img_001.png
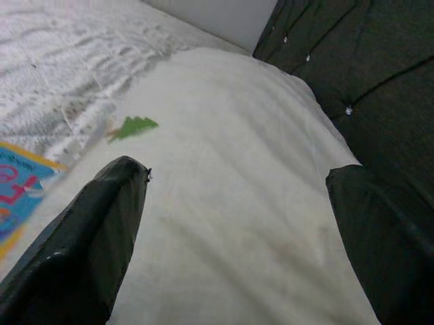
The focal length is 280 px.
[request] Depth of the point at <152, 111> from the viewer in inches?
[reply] 10.4 inches.
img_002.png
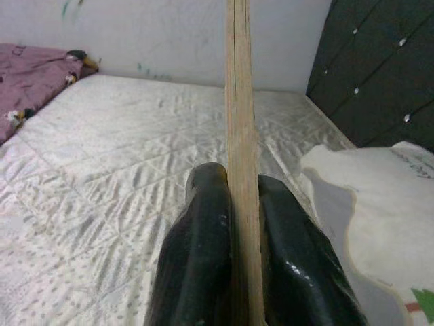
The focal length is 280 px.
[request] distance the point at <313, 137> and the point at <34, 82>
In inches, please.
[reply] That's roughly 42.0 inches.
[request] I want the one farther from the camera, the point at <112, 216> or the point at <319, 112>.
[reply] The point at <319, 112> is deeper.
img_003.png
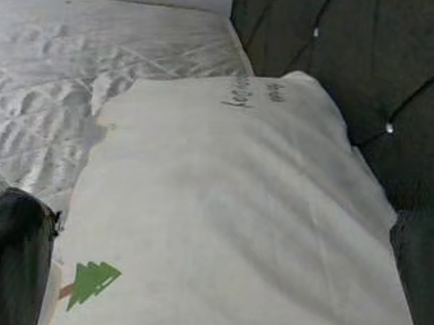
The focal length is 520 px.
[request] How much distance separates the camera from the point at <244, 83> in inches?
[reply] 24.3 inches, roughly.
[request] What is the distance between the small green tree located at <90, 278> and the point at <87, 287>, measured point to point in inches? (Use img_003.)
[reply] roughly 0.3 inches
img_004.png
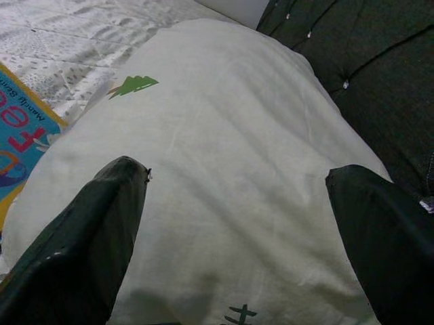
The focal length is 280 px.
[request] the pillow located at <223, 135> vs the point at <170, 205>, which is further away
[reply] The pillow located at <223, 135> is the more distant one.
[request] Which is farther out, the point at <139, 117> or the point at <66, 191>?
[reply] My answer is the point at <139, 117>.
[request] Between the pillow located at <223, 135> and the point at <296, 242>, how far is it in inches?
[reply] Close to 3.4 inches.
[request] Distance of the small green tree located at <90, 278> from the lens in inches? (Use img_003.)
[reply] Around 14.3 inches.
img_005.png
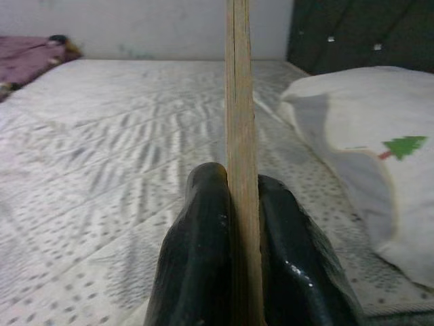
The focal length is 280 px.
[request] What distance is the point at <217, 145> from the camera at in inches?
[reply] Somewhere near 24.3 inches.
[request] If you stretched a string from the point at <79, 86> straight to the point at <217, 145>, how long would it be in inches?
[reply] Approximately 24.7 inches.
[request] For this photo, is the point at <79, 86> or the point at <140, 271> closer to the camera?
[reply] The point at <140, 271> is closer to the camera.
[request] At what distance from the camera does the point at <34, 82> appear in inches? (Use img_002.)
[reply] It's 41.6 inches away.
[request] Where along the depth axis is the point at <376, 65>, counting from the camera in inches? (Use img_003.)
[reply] Somewhere near 23.1 inches.
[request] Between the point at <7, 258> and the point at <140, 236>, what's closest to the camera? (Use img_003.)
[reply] The point at <7, 258>, it seems.
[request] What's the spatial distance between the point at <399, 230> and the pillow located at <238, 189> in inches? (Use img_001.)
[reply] My estimate is 5.0 inches.
